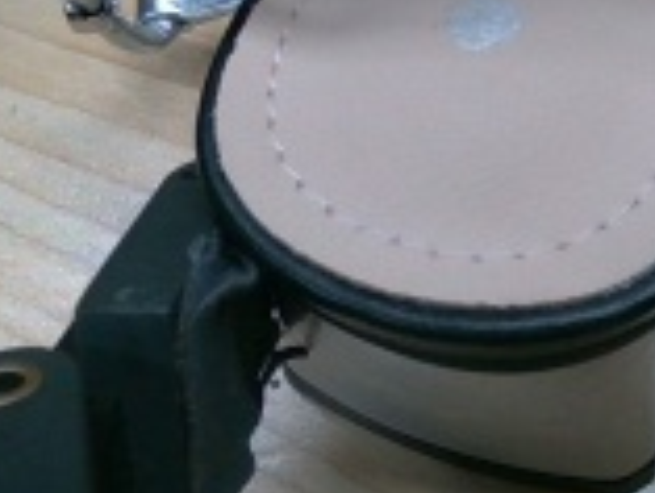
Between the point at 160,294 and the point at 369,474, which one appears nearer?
the point at 160,294

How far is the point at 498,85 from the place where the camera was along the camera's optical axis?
0.069 m

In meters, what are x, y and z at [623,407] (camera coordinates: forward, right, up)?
(0.079, 0.026, -0.014)

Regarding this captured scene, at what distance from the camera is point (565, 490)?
0.112 metres

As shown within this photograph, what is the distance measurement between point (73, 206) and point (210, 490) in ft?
0.266

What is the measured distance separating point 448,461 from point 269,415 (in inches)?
0.95

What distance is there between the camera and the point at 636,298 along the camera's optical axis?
60 millimetres

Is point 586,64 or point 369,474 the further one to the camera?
point 369,474

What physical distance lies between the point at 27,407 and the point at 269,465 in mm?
59

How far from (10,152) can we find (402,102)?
10.2 centimetres

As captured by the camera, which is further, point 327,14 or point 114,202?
point 114,202

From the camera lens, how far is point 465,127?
68mm

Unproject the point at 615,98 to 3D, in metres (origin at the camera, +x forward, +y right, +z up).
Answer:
(0.067, 0.022, 0.011)

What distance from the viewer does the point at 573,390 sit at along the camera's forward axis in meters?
0.075

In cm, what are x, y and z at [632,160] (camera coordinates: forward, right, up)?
(6.4, 2.2, 0.6)

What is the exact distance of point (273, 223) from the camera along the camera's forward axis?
0.067 meters

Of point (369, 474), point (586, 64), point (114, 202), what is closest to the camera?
point (586, 64)

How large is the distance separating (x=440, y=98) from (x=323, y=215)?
13 mm

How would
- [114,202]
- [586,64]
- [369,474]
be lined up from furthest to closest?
1. [114,202]
2. [369,474]
3. [586,64]

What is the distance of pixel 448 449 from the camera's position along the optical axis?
0.109 metres

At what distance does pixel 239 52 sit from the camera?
7.5 centimetres

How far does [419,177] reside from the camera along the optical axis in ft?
0.218
